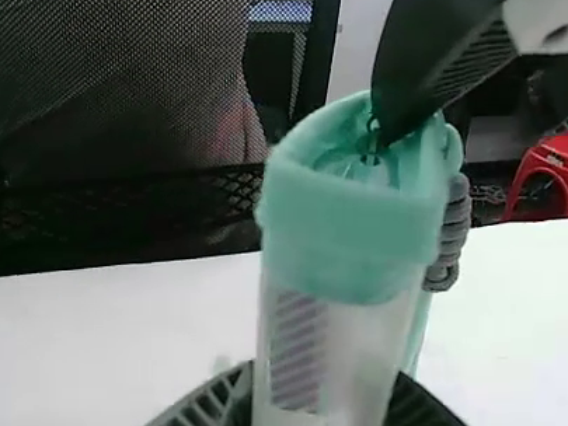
Compare the depth of pixel (543, 401) and pixel (330, 400). Which is farther?
=> Pixel (543, 401) is deeper.
how far away is pixel (152, 196) from the camera in this shot
=> I'd say 29.6 in.
Find the distance between pixel (152, 196) and pixel (543, 401).
=> My estimate is 20.3 in.
am i right that pixel (473, 108) is further from camera than pixel (536, 191)
=> yes
Seen from the camera, which is farther off, pixel (209, 91) or pixel (487, 129)?
=> Pixel (487, 129) is more distant.
